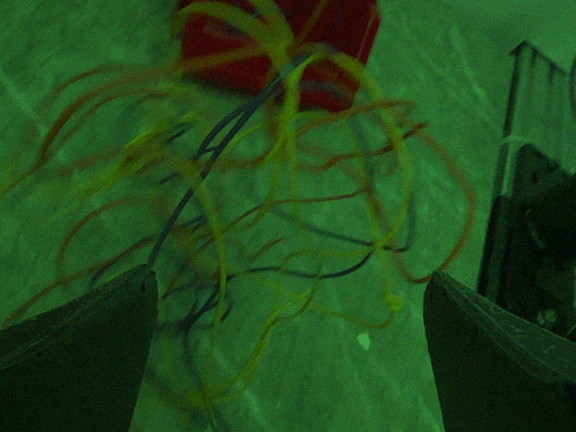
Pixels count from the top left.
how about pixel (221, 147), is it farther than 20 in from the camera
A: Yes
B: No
B: No
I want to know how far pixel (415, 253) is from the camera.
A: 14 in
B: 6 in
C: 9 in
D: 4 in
A: 14 in
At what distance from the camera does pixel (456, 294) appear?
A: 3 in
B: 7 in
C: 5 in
C: 5 in
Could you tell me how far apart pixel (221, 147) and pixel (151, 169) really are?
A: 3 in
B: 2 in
B: 2 in
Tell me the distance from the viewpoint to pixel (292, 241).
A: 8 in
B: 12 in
B: 12 in
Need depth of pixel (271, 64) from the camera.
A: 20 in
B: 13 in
B: 13 in
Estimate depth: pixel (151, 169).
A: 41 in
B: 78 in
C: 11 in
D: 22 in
C: 11 in
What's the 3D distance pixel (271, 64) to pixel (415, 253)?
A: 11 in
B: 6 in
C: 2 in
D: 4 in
B: 6 in
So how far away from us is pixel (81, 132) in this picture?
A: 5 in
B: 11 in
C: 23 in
B: 11 in
